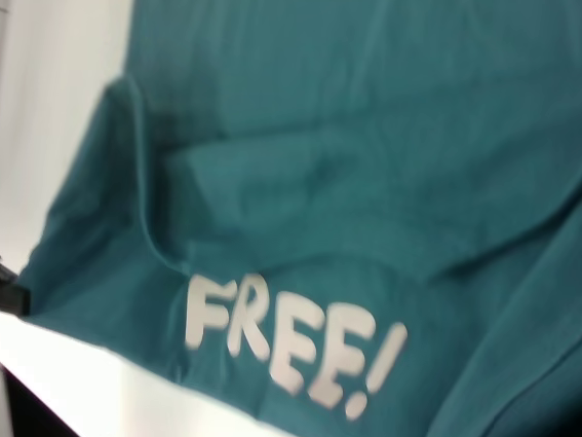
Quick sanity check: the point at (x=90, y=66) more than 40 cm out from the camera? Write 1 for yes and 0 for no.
1
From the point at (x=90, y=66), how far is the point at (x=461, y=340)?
47.5 cm
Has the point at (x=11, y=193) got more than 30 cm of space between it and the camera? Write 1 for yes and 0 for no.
1
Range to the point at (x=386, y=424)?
31.5 cm
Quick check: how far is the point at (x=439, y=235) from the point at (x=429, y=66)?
8.9 cm
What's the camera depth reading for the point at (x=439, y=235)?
30.5 cm
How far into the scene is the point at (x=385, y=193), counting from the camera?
33.6 cm
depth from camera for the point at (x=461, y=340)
29.3 cm
